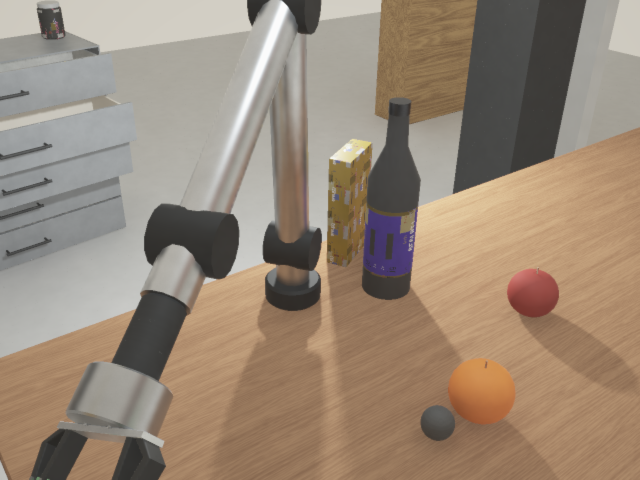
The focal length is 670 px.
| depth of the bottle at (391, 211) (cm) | 94.2 |
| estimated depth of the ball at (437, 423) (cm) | 75.3 |
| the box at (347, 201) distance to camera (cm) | 103.6 |
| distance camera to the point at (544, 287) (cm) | 94.7 |
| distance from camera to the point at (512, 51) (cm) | 207.5 |
